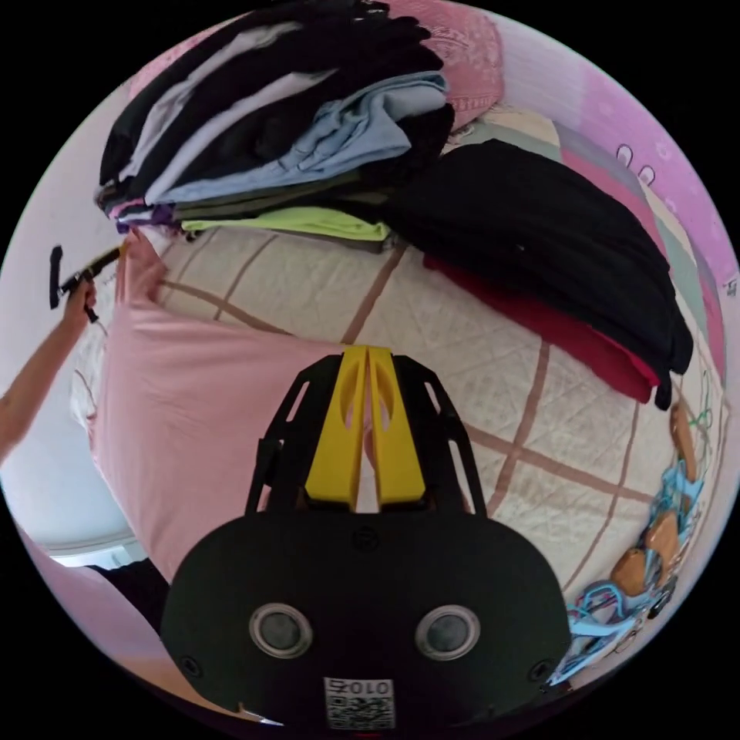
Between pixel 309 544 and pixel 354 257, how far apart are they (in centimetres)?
23.8

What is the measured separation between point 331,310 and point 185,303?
0.250m

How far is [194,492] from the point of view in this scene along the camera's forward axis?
0.178 m

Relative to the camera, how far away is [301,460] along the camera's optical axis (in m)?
0.067

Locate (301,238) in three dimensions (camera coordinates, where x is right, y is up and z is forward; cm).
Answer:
(-8.5, 17.3, 22.6)

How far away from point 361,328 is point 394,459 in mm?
142

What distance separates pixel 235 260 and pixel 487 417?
0.356 m

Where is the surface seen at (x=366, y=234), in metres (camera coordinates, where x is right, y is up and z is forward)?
(-0.004, 0.144, 0.188)

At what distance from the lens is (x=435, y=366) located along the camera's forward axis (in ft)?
0.577

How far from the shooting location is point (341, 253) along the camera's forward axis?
212 millimetres

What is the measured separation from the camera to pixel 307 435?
0.244 feet

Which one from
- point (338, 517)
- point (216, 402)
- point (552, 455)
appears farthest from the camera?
point (216, 402)

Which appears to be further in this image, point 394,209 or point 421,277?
point 421,277

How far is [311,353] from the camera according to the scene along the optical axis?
0.628ft

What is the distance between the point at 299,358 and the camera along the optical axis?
0.631 feet

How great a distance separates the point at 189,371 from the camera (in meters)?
0.207

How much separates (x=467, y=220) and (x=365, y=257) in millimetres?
126

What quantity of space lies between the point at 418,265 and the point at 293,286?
0.133 m

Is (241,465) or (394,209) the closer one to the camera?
(394,209)

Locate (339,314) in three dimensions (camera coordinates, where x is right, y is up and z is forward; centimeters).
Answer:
(-3.0, 6.1, 19.7)

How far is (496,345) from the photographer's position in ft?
0.568

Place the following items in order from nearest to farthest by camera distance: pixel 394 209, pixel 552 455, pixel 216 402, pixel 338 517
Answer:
pixel 338 517
pixel 394 209
pixel 552 455
pixel 216 402
